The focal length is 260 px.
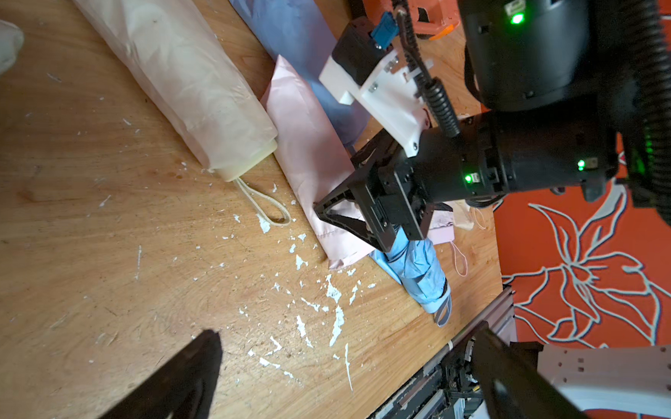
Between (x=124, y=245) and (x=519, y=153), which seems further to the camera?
(x=124, y=245)

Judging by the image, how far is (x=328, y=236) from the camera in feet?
0.855

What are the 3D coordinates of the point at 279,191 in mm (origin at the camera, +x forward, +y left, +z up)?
(257, 55, 17)

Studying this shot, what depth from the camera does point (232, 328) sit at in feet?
0.730

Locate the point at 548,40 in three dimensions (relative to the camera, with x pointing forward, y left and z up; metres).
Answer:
(0.105, -0.094, 0.070)

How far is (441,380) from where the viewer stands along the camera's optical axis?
0.428 meters

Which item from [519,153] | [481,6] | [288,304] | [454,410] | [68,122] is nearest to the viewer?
[481,6]

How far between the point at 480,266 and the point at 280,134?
537mm

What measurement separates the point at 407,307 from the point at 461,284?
7.31 inches

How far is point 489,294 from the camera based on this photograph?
0.588 metres

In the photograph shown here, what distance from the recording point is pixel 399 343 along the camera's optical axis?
1.192 ft

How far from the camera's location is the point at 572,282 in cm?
60.4

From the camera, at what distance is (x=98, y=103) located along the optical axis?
17.5 cm

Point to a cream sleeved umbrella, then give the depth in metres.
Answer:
(174, 67), 0.160 metres

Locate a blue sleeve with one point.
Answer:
(293, 35)

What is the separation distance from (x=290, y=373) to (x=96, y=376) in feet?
0.469

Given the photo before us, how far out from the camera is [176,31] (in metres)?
0.160

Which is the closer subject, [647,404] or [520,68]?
[520,68]

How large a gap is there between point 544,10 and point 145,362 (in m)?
0.291

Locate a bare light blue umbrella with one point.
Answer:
(415,268)
